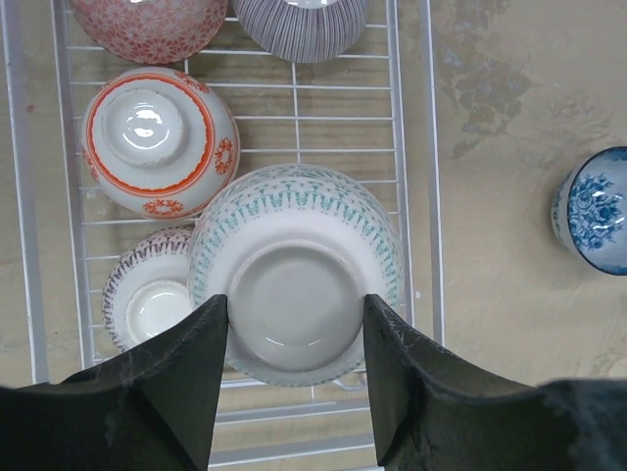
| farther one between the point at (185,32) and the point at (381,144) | point at (381,144) |
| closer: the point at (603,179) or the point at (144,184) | point at (144,184) |
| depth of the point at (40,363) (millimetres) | 235 |
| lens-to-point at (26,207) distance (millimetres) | 225 |
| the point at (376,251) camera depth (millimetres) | 159 |
